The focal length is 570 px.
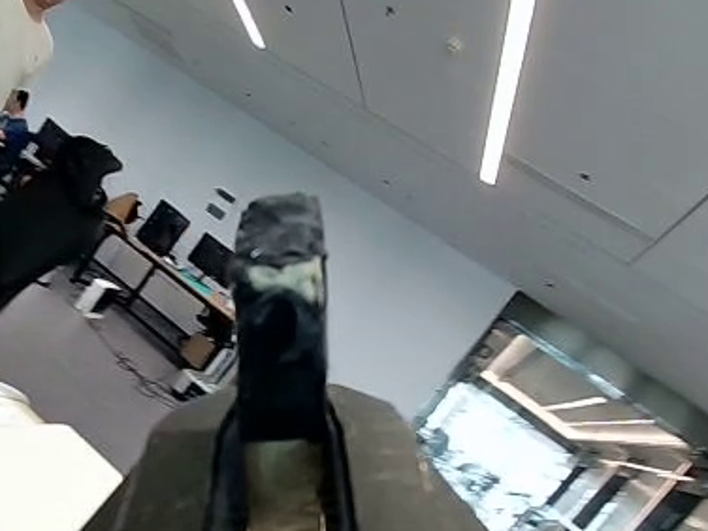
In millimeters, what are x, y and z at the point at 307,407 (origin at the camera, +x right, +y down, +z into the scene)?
(-6, 20, 77)

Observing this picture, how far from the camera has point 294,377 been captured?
76 mm

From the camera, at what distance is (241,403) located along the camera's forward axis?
7.7 cm

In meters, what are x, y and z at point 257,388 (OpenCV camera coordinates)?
(-0.013, 0.017, 0.076)

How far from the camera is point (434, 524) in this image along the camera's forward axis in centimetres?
6.0

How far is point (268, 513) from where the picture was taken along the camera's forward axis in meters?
0.081

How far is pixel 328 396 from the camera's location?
0.083 m

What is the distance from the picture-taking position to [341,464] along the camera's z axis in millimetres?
69

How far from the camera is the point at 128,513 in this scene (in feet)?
0.195

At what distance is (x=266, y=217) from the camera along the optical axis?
83 millimetres

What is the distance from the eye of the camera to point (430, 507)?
6.3 centimetres
